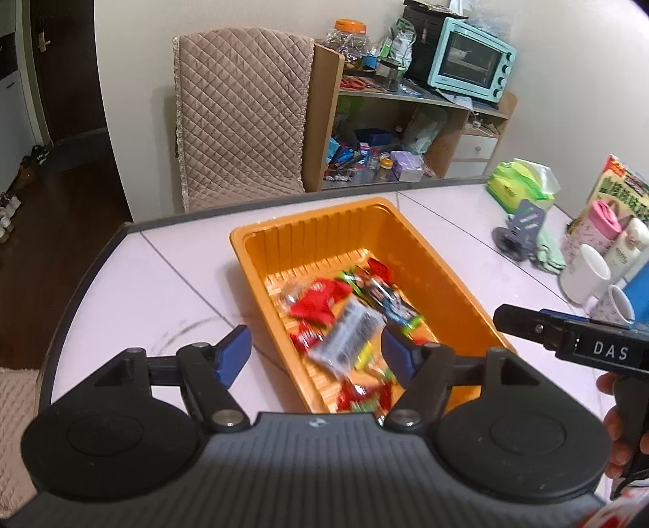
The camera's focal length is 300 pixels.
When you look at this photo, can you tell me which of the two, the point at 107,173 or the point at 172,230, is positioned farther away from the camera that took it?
point at 107,173
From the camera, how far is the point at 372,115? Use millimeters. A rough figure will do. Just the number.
1287
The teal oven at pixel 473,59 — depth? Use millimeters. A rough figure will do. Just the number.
917
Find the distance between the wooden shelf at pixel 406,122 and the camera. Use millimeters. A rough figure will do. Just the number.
1285
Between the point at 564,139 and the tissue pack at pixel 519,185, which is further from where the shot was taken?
point at 564,139
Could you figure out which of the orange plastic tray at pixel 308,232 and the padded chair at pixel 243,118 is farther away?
padded chair
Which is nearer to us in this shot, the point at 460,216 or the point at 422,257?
point at 422,257
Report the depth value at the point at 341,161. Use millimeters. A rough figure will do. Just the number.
1014
